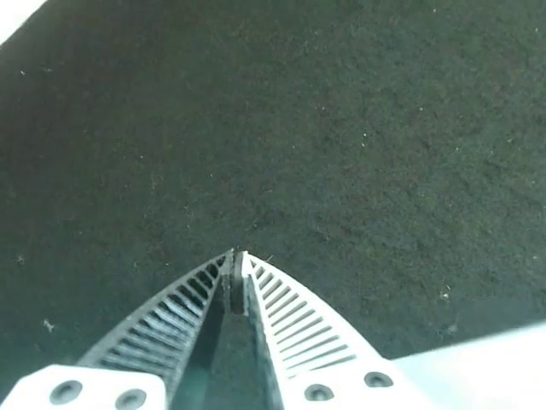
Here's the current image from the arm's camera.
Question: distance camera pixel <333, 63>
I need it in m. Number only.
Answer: 0.215

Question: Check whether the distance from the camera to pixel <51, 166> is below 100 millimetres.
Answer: No.

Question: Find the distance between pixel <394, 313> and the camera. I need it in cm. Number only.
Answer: 19.5

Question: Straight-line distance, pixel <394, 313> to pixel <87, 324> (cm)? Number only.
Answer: 16.7

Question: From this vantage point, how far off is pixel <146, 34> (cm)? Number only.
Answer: 23.6

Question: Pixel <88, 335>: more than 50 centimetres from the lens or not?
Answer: No.

